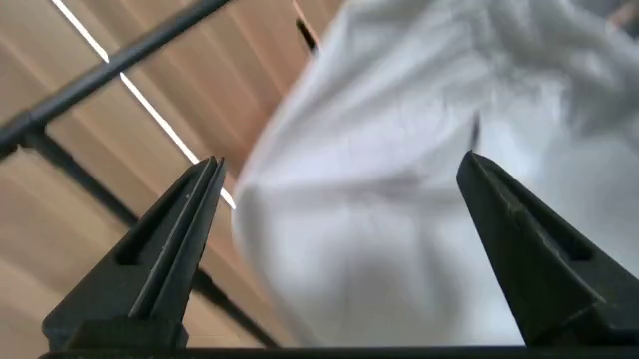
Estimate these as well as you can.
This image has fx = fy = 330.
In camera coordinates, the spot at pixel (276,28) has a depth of 25.6in.
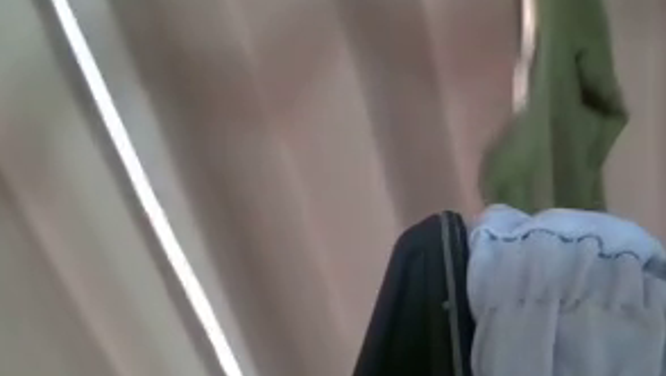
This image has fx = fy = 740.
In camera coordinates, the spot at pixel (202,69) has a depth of 21.3in.
